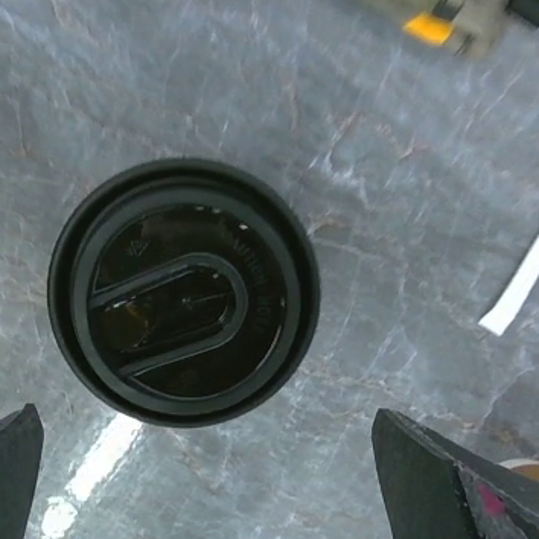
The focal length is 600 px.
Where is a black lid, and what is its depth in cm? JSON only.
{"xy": [183, 291], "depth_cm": 18.4}
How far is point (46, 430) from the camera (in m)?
0.30
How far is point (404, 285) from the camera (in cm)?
29.4
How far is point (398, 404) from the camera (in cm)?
30.9
